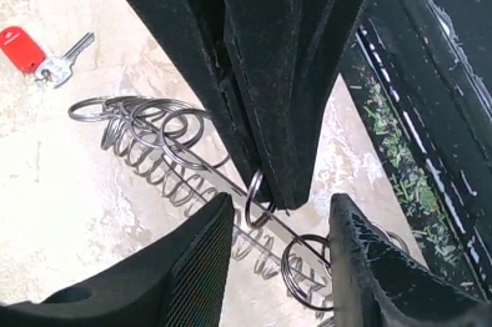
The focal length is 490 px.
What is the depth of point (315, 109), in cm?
13.2
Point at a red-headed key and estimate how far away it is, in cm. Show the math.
Location: (15, 41)
Endpoints: (9, 59), (32, 38)
Size in the image = sqrt((32 - 9)**2 + (59 - 38)**2) = 31 px
Physical size ~ 2.4 cm
Distance from the camera = focal length * physical size / size in the image = 490 * 2.4 / 31 = 37.9 cm
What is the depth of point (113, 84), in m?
0.37
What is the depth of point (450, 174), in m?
0.35
